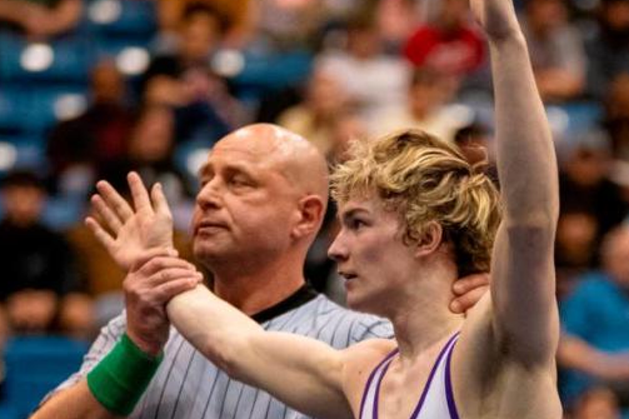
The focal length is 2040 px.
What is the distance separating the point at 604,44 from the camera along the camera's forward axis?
1374 centimetres

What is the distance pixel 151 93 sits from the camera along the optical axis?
12.3 meters

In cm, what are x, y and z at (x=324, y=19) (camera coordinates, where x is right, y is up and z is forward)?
(7, 129, 1387)

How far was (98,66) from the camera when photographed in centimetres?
1224

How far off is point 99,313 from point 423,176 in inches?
264

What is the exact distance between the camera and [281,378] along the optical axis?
14.2 ft

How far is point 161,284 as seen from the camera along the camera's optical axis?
4.48 metres

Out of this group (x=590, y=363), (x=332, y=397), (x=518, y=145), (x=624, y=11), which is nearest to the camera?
(x=518, y=145)

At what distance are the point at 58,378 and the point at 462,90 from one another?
3.79m

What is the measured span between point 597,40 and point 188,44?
2872 millimetres

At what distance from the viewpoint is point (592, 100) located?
1362cm

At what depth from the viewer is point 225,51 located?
13521mm

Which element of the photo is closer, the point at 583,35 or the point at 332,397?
the point at 332,397

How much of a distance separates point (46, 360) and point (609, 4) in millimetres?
5227

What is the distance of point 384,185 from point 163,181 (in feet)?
23.0

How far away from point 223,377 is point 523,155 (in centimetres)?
132

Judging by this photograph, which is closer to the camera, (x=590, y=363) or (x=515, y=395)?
(x=515, y=395)

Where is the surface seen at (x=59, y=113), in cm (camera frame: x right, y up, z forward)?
(-164, 62, 1312)

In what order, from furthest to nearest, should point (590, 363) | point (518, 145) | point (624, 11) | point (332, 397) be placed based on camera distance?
point (624, 11), point (590, 363), point (332, 397), point (518, 145)

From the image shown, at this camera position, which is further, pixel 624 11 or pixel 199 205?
pixel 624 11

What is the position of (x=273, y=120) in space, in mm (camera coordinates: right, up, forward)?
(-241, 519, 11937)

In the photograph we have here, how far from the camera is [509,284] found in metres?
3.68

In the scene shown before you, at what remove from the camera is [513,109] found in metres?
3.64
